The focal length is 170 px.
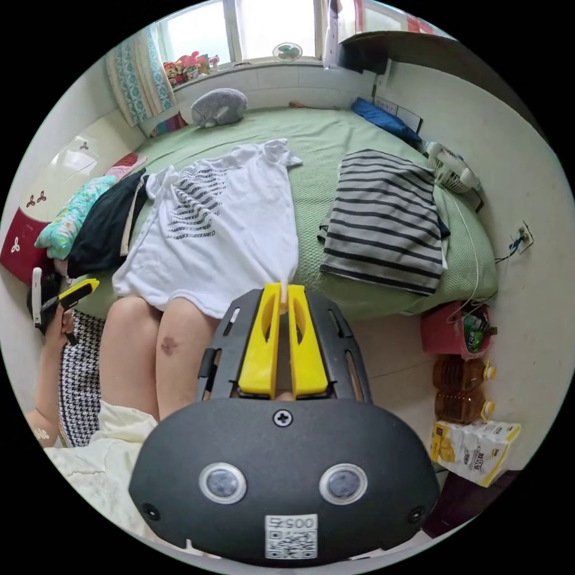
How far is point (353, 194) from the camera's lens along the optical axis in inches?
12.14

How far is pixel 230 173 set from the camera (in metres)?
0.398

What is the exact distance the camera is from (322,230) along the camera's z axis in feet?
1.010

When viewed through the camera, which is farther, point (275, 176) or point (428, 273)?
point (275, 176)

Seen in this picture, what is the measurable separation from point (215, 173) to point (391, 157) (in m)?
0.503

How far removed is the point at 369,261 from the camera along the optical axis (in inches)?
11.00

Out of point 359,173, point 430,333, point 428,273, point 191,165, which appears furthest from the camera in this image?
point 430,333

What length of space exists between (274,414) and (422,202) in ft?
1.535

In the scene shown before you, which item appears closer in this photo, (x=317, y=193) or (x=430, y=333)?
(x=317, y=193)

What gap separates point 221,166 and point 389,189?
0.484 meters

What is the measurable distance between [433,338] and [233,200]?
91.2 centimetres

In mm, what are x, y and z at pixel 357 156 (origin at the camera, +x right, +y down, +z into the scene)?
(181, -351, 334)

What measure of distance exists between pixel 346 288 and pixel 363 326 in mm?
488

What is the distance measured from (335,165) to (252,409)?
54.8cm

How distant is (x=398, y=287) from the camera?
281mm

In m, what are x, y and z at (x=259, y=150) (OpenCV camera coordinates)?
(-0.095, -0.456, 0.425)

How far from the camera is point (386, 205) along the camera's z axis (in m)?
0.279

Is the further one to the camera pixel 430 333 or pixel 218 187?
pixel 430 333

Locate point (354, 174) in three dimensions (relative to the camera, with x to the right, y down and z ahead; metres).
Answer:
(0.156, -0.274, 0.322)

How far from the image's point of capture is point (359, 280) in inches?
11.26

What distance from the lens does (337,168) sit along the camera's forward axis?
387 mm

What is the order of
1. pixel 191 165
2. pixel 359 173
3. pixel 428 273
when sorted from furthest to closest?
pixel 191 165 > pixel 359 173 > pixel 428 273

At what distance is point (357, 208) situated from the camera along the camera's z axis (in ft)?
0.988
